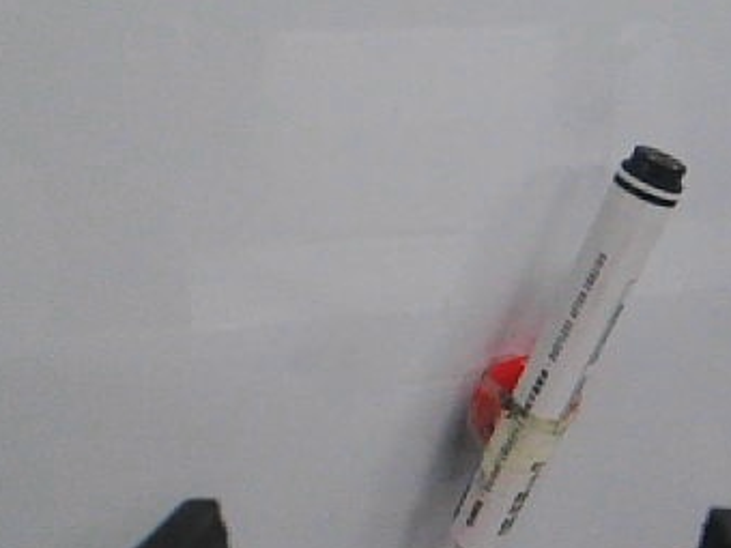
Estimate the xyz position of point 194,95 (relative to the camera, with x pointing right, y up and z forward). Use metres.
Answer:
(-0.035, 0.037, 0.227)

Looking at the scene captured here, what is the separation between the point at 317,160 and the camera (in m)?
0.239

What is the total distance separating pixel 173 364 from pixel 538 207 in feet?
0.311

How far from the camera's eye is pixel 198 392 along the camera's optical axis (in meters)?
0.261

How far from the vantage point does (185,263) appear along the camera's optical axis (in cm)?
24.4

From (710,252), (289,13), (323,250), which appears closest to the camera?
(289,13)

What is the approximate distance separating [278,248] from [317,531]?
88 millimetres

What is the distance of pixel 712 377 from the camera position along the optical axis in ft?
0.954

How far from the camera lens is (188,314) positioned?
0.822 feet

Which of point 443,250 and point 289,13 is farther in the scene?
point 443,250

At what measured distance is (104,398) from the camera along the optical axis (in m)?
0.257

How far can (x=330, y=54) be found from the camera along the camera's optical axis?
0.228 meters

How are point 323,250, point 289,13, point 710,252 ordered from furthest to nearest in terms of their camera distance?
point 710,252 > point 323,250 > point 289,13

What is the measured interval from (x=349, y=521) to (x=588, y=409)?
72 mm

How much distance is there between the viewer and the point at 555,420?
0.255 metres

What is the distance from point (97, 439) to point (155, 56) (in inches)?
3.75

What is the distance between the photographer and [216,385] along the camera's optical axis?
0.857 feet

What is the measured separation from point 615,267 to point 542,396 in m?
0.037

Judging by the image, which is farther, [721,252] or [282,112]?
[721,252]

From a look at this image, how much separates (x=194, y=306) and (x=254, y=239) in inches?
0.84

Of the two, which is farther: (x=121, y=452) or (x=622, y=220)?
(x=121, y=452)

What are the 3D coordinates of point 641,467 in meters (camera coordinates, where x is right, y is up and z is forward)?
(0.080, -0.056, 0.303)

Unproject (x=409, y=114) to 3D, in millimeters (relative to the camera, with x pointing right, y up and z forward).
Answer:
(10, 36, 238)
